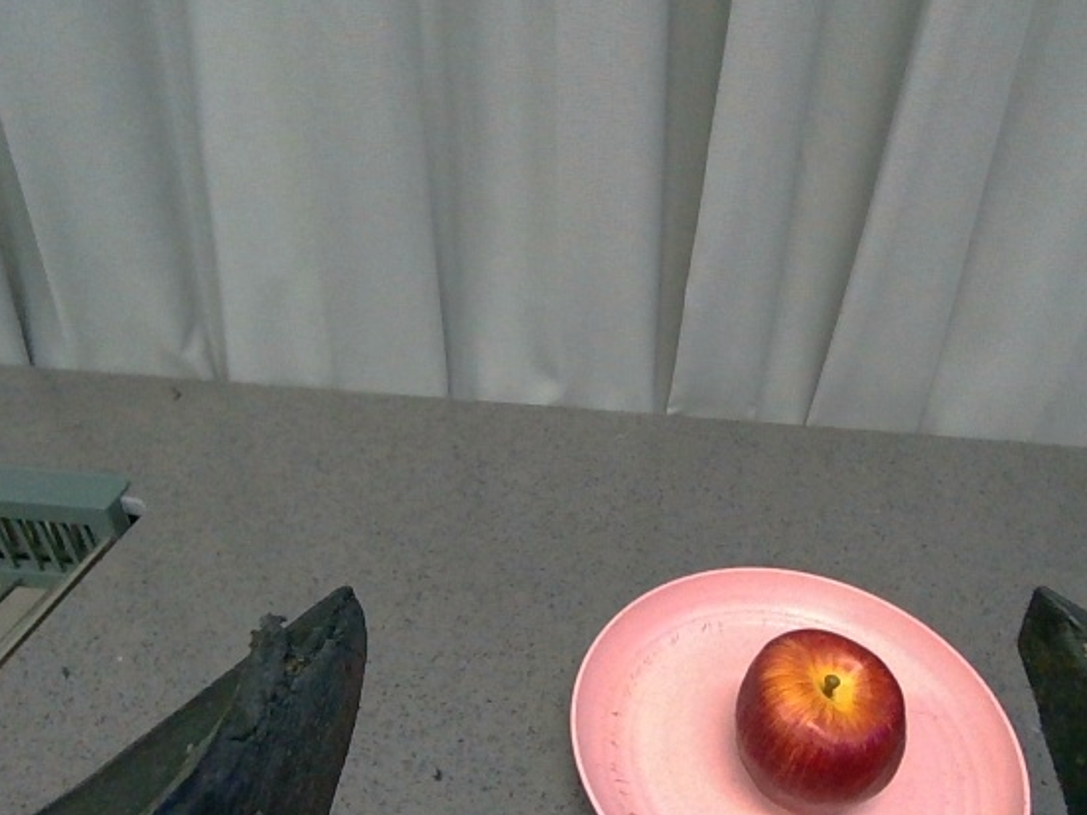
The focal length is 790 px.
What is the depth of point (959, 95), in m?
0.55
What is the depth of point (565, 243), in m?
0.64
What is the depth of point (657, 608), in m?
0.46
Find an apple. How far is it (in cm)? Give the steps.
Location: (821, 713)
Opposite edges: (736, 723), (904, 723)
Size in pixels = 904 - 736 = 168 px
Actual size ~ 7.4 cm
Distance = focal length * actual size / size in pixels = 790 * 7.4 / 168 = 34.8 cm
